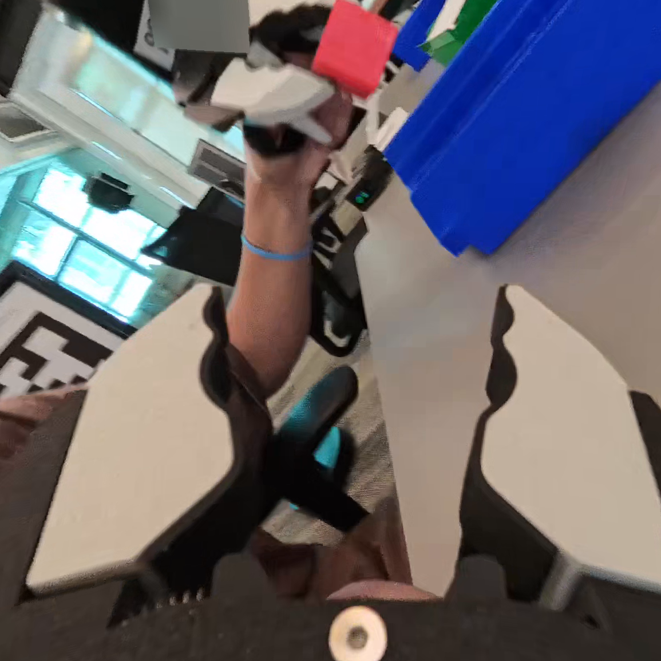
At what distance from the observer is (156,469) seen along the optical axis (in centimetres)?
7.4

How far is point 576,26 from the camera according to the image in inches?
12.47

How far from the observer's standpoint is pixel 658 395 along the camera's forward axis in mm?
221

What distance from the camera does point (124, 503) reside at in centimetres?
7.0

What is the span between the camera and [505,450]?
0.07 m

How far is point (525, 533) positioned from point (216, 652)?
0.04 metres

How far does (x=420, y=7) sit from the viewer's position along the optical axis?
1.29 m

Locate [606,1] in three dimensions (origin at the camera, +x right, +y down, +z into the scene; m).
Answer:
(0.198, -0.235, 0.309)

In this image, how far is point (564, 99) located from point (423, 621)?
1.324ft

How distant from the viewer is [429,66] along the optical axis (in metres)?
1.31

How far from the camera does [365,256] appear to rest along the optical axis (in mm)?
740

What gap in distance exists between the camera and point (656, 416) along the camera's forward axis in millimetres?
79

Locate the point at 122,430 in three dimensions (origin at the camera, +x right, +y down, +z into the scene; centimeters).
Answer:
(-3.5, 1.7, 8.2)

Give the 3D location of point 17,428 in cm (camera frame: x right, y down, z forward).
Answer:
(-26.3, 8.3, 41.7)
